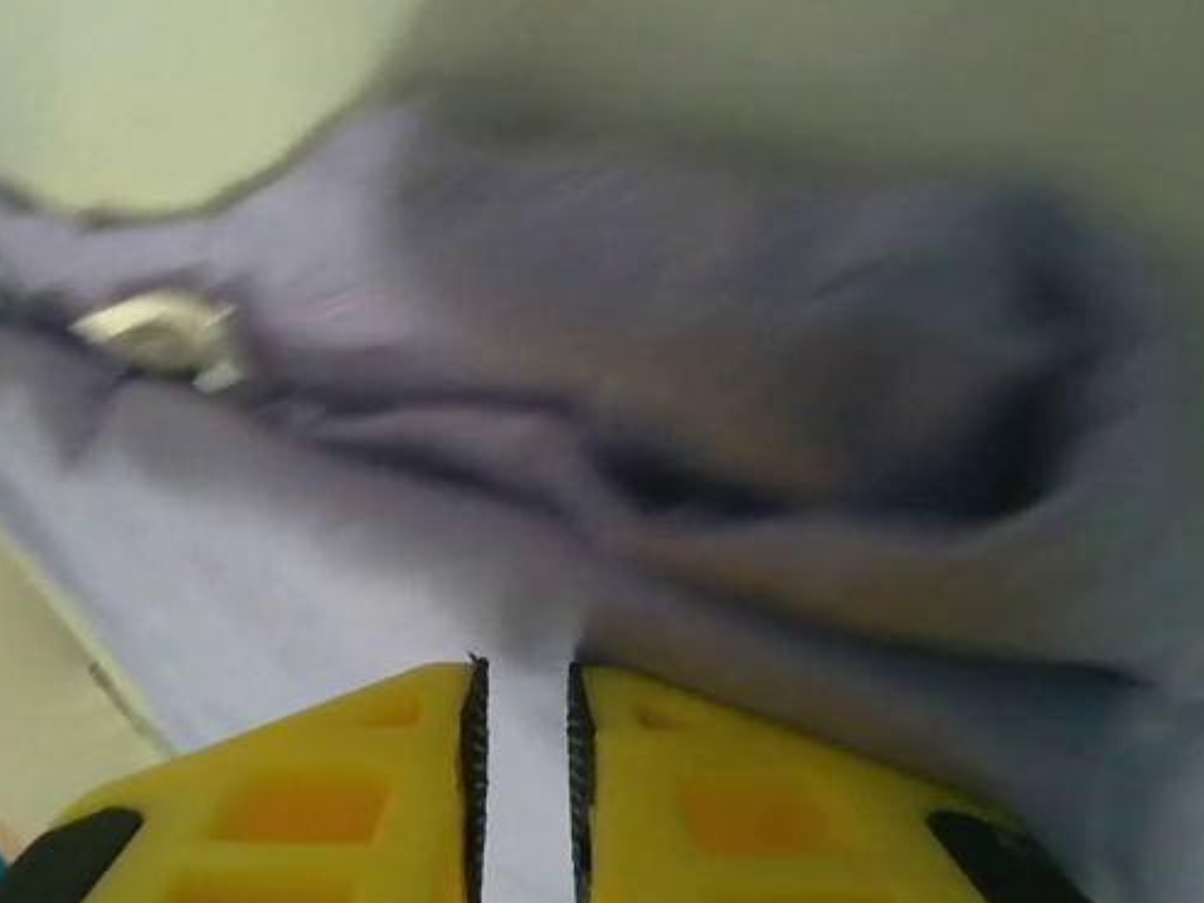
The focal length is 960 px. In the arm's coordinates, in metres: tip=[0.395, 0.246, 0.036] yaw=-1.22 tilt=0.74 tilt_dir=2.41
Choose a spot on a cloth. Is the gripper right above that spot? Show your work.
Cloth: pixel (830, 456)
Going straight down, the gripper lands at: (535, 700)
Error right in the image: about 0.015 m
Error up in the image: about 0.036 m
Image right, in the arm's axes = (cos(yaw), sin(yaw)) = (cos(-1.22), sin(-1.22)) = (0.344, -0.939)
Image up, in the arm's axes = (-sin(yaw), cos(yaw)) = (0.939, 0.344)
Move = error right * image right + error up * image up = 0.015 * (0.344, -0.939) + 0.036 * (0.939, 0.344) = (0.039, -0.002) m
New position = tip + move = (0.395, 0.246) + (0.039, -0.002) = (0.434, 0.244) m
Length of the move = sqrt(0.039^2 + (-0.002)^2) = 0.039 m
Lined up (within 0.02 m)? 0.039 >= 0.02, so no
